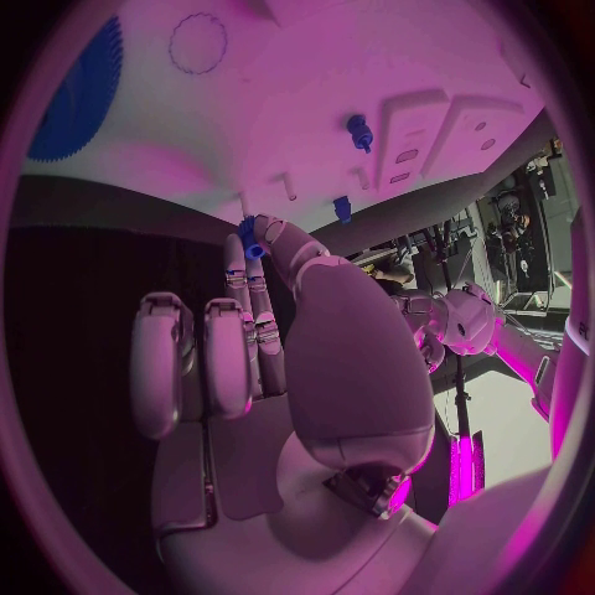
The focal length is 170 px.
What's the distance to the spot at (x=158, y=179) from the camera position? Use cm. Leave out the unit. 7.7
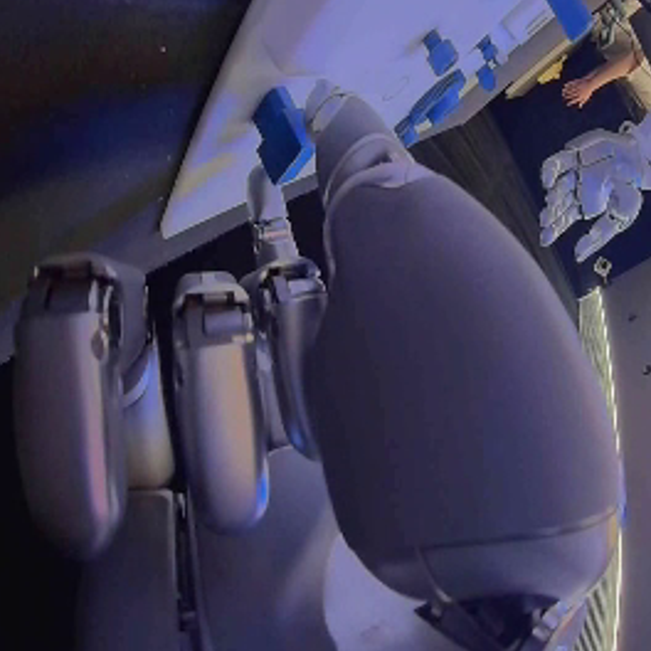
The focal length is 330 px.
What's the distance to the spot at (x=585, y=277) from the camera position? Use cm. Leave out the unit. 207.8
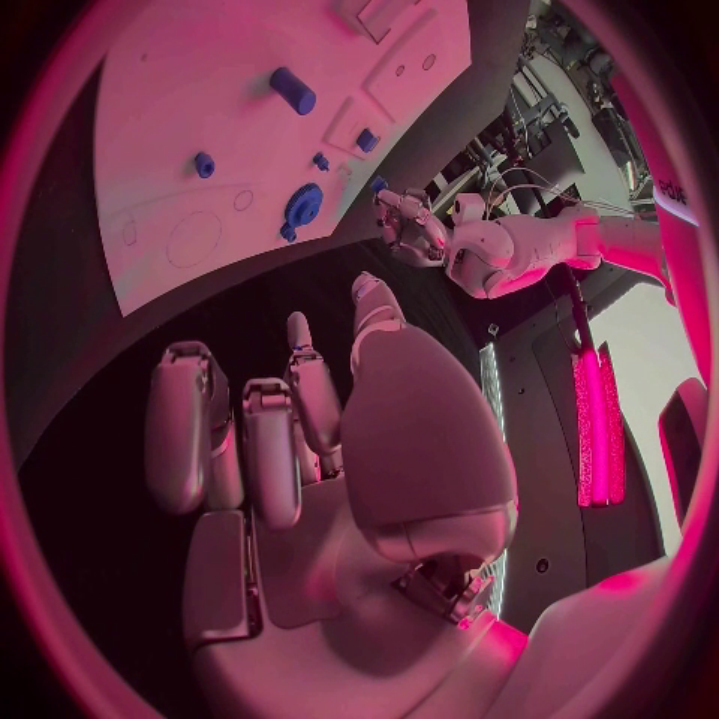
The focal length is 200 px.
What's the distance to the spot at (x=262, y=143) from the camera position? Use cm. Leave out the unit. 13.1
